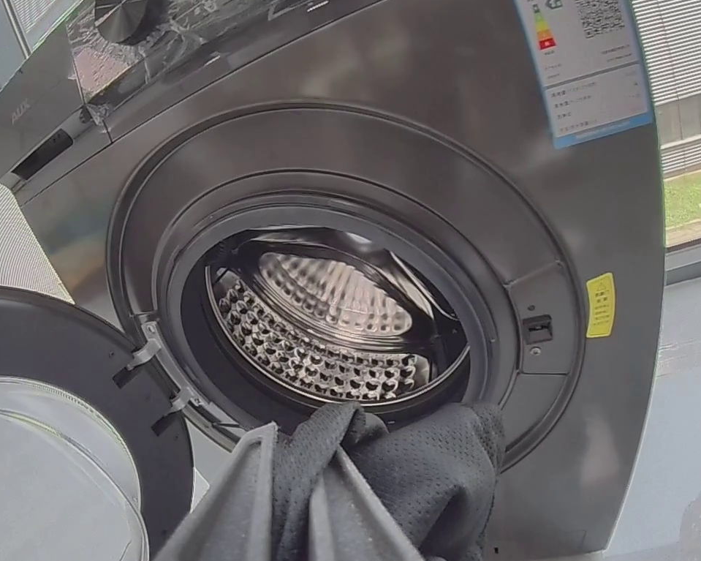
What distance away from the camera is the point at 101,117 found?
0.248 metres

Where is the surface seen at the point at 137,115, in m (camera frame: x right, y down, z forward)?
(-0.161, -0.126, 0.244)

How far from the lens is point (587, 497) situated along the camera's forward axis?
0.382m

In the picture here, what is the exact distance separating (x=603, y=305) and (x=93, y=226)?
17.65 inches

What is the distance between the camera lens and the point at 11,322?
10.46 inches

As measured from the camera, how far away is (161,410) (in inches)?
15.32

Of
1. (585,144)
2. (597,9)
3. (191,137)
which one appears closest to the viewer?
(597,9)

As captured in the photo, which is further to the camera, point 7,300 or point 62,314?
point 62,314

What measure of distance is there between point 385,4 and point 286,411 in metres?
0.442

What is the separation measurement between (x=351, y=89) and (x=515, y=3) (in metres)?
0.107

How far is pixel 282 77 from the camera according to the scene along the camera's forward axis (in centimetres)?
21.5

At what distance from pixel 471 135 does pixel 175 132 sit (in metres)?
0.208

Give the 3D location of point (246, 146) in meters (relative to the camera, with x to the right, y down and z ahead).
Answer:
(-0.072, -0.095, 0.252)

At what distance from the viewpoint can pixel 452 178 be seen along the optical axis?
0.781ft

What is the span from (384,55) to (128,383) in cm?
38.9

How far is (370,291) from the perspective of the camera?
0.642 meters

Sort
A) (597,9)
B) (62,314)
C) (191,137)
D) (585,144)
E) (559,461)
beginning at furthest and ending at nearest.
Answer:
(559,461) > (62,314) > (191,137) > (585,144) > (597,9)

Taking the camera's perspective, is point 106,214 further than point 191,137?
Yes

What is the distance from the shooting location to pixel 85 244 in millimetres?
337

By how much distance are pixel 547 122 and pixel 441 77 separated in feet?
0.223

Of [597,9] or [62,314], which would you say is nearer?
[597,9]

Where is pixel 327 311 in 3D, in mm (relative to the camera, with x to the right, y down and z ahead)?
(-37, 51, 631)

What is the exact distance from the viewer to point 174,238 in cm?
31.4
